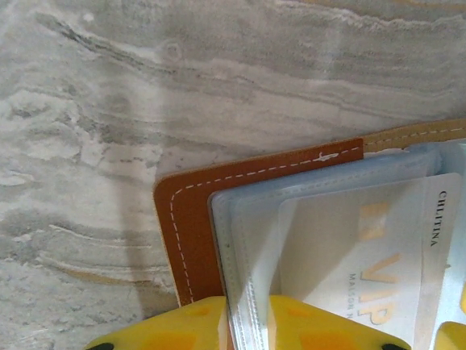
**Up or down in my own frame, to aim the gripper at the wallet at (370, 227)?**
It's up.

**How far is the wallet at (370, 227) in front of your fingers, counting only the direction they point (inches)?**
About 0.3 in, forward only.

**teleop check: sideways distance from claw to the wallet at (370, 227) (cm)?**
Close to 3.4 cm to the right.

